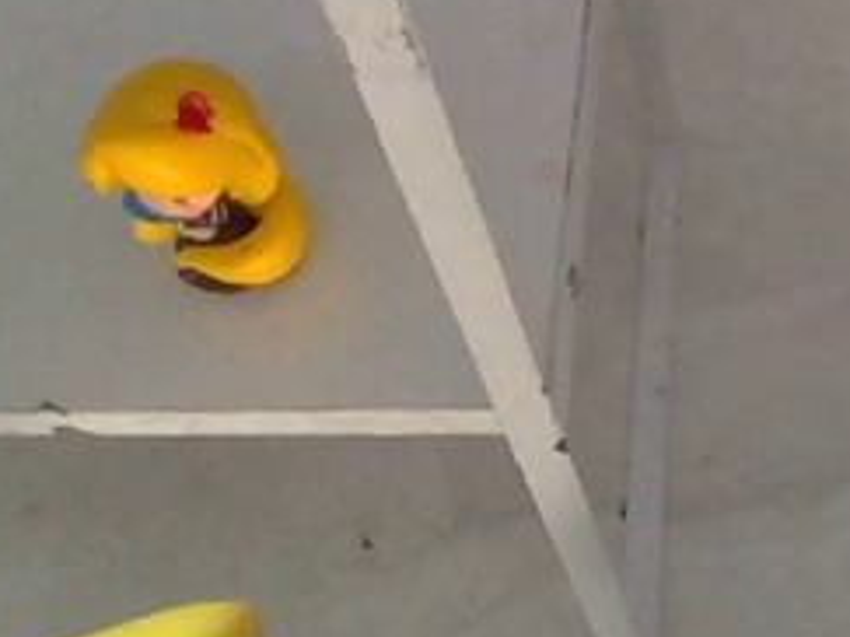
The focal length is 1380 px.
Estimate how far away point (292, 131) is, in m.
0.339
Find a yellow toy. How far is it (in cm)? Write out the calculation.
Position in the image: (180, 145)
Edge pixels: (123, 85), (289, 274)
Size in pixels = √((289 - 123)² + (274 - 85)²) = 252 px
Actual size ≈ 5.5 cm
Depth = focal length · actual size / size in pixels = 1380 · 5.5 / 252 = 30.1 cm
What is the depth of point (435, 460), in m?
0.459
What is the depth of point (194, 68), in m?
0.285
